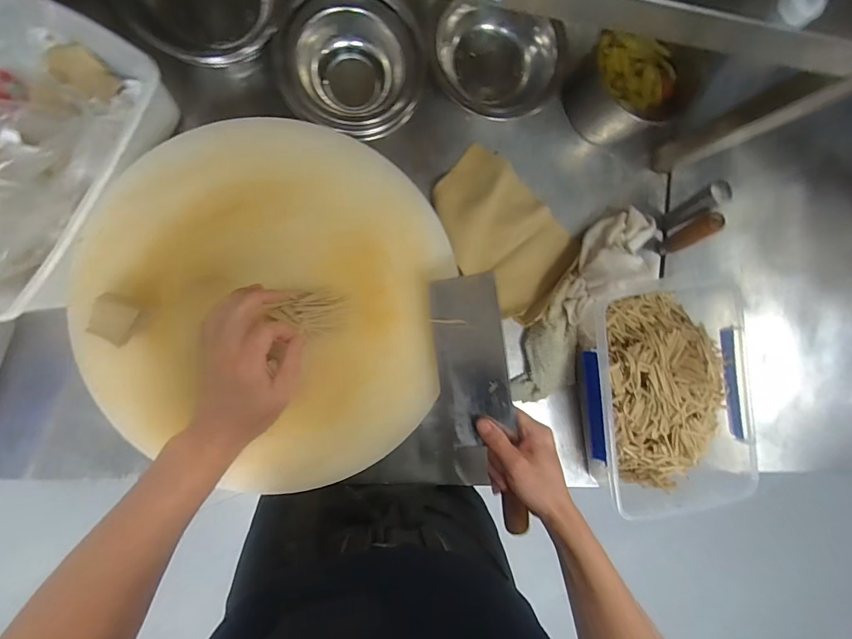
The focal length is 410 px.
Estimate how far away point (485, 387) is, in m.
0.484
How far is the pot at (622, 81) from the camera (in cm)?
58.4
